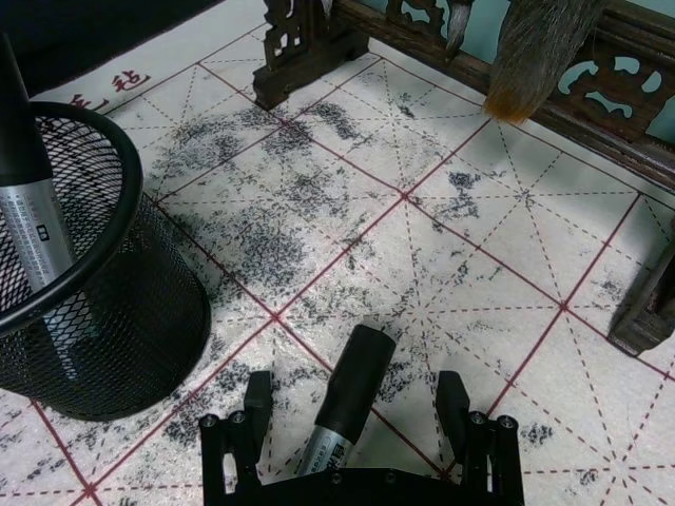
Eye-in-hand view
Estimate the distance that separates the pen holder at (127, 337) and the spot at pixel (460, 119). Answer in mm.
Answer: Roughly 234 mm
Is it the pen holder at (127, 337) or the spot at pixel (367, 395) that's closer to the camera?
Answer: The pen holder at (127, 337)
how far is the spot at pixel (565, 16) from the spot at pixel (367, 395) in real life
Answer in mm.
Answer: Roughly 155 mm
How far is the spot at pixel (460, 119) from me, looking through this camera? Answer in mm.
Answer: Roughly 273 mm
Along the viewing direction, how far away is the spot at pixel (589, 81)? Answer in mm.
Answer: Roughly 176 mm
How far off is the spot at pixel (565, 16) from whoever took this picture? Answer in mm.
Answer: Roughly 141 mm
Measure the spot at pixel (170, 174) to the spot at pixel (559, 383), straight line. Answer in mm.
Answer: Roughly 233 mm
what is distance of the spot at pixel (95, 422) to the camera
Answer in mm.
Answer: Roughly 172 mm
